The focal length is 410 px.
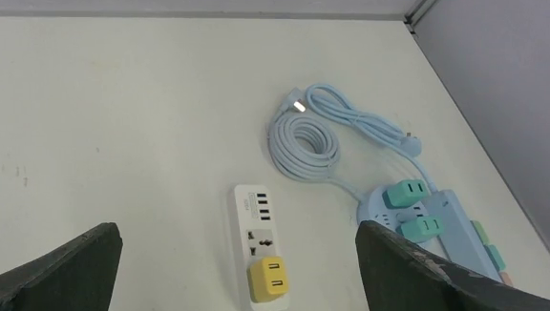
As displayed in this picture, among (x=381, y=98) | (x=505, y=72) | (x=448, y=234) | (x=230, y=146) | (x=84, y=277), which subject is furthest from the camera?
(x=505, y=72)

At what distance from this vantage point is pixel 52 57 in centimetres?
53.4

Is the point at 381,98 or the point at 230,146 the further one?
the point at 381,98

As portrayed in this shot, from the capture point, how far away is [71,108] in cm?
50.9

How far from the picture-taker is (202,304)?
0.452 m

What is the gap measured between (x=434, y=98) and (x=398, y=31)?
6.83 inches

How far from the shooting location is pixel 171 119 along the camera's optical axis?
0.561m

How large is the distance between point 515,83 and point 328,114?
1.343 feet

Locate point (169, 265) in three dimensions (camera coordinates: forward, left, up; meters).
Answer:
(0.459, 0.121, -0.126)

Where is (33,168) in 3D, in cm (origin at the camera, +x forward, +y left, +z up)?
(45.2, 27.7, -1.4)

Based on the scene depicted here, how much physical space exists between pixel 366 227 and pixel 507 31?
83.5 cm

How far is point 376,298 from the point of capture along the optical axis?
0.127 meters

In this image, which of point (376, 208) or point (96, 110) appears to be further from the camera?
point (376, 208)

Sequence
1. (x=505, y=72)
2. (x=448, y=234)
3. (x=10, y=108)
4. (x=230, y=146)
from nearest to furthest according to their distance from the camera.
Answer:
1. (x=10, y=108)
2. (x=230, y=146)
3. (x=448, y=234)
4. (x=505, y=72)

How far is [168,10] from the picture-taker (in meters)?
0.665

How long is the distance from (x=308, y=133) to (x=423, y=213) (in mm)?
206

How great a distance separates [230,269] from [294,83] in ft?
1.110

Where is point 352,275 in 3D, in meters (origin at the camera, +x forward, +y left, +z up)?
(0.551, -0.103, -0.160)

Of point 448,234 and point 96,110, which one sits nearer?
point 96,110

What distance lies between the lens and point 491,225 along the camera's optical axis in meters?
0.707

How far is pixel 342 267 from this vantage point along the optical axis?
1.806ft

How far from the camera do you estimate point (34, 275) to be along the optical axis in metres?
0.088

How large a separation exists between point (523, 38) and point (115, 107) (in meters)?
0.735
